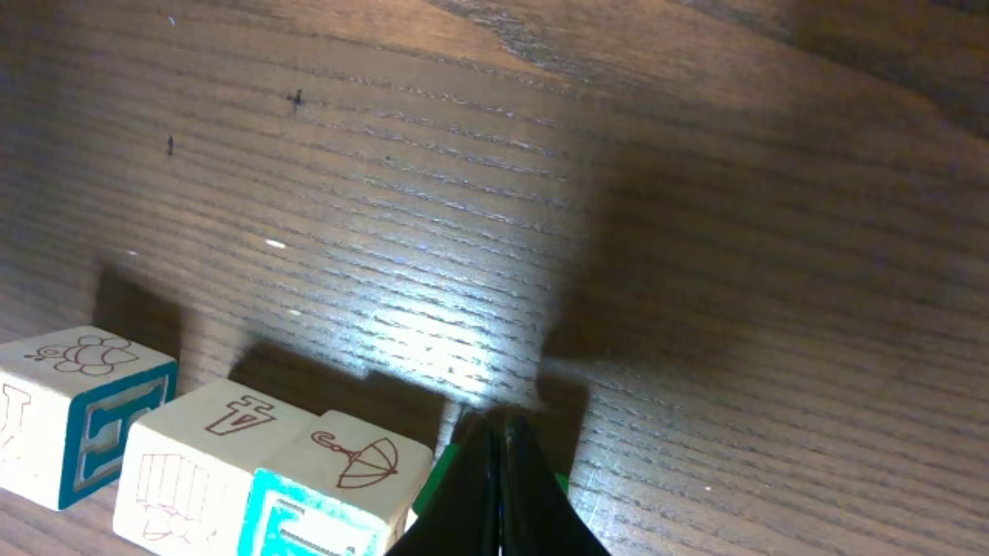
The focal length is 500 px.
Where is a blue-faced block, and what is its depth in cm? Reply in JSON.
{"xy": [78, 408], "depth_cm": 11.0}
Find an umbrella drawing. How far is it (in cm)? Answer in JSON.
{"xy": [370, 462], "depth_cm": 11.1}
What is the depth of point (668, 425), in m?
0.11
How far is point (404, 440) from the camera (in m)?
0.12
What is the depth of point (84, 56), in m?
0.13
